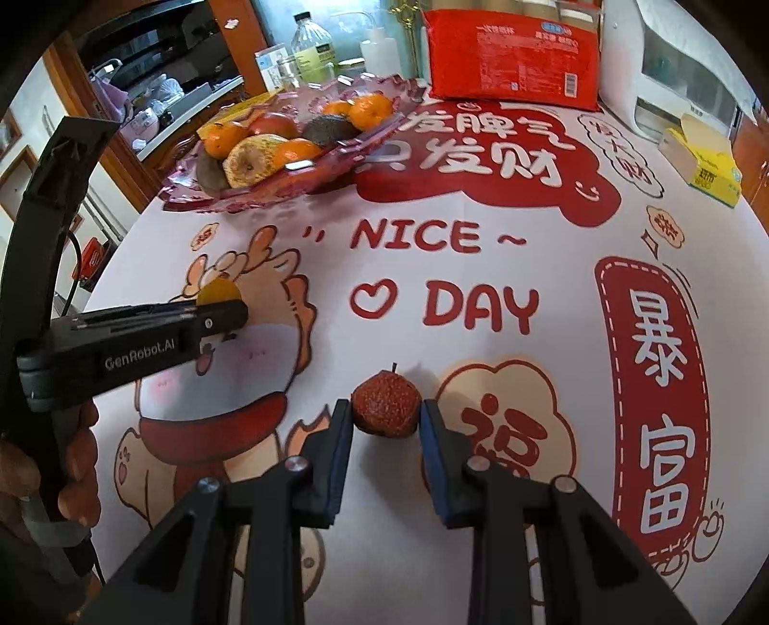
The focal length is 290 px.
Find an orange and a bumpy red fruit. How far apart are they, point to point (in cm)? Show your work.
Orange: at (369, 109), depth: about 20.2 cm
Bumpy red fruit: at (385, 404), depth: about 11.2 cm
Offset in the image plane: about 22.1 cm
Depth offset = 20.2 - 11.2 = 9.0 cm
Straight-line distance = sqrt(offset in the image plane^2 + depth offset^2) = sqrt(22.1^2 + 9.0^2) = 23.9 cm
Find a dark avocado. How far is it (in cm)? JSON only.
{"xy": [324, 131], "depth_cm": 20.8}
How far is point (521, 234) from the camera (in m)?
0.185
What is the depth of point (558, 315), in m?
0.153
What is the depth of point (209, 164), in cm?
22.1
